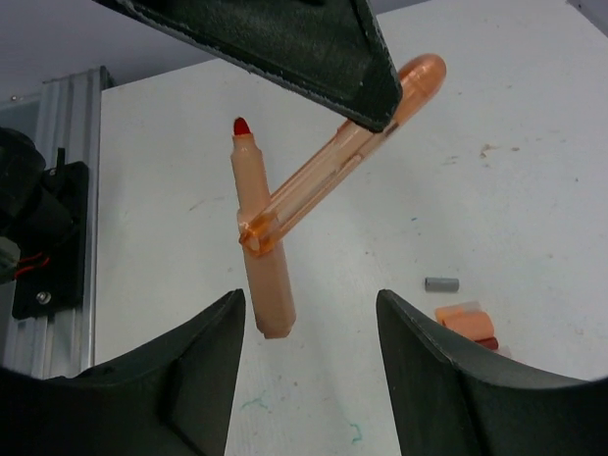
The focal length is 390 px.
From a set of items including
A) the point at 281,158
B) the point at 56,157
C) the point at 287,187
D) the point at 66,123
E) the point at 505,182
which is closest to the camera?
the point at 287,187

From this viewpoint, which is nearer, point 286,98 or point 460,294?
point 460,294

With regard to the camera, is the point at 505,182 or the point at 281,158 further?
the point at 281,158

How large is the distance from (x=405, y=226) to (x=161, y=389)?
0.364m

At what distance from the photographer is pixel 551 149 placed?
0.428m

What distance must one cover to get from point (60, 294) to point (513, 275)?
458 millimetres

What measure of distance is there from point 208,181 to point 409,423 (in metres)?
0.411

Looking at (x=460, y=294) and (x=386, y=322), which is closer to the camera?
(x=386, y=322)

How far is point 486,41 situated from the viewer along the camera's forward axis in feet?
1.734

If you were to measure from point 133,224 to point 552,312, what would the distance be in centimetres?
44.8

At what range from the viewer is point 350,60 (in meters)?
0.099

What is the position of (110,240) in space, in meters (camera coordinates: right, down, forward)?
(-0.223, 0.015, 0.448)

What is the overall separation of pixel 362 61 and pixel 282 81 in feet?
0.069

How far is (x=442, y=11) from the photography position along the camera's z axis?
0.574 metres

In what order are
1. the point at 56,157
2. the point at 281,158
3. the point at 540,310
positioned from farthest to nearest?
the point at 56,157, the point at 281,158, the point at 540,310

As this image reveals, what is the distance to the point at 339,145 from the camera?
0.114m

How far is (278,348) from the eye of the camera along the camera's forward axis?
1.180ft

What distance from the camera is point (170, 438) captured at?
0.234ft

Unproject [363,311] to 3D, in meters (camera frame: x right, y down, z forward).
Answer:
(0.057, 0.080, 0.366)

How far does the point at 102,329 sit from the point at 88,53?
1.400 ft

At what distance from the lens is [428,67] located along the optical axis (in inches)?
4.15

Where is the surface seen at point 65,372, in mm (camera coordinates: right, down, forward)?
(-231, 139, 373)

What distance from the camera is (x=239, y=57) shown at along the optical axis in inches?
3.83
